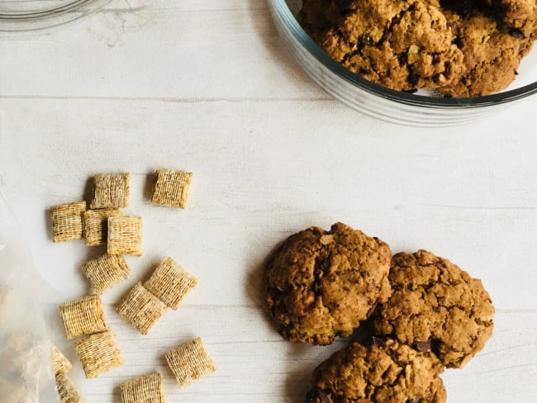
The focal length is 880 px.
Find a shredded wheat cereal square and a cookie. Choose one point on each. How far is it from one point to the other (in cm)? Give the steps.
Shredded wheat cereal square: pixel (170, 282), depth ≈ 48.0 cm
Cookie: pixel (325, 282), depth ≈ 45.5 cm
Offset across the image ≈ 8.4 cm
Depth offset = 48.0 - 45.5 = 2.5 cm
Total distance = √(offset across the image² + depth offset²) = √(8.4² + 2.5²) = 8.8 cm
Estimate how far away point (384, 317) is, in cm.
45.8
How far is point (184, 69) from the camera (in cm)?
49.4
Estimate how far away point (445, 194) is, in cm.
48.9
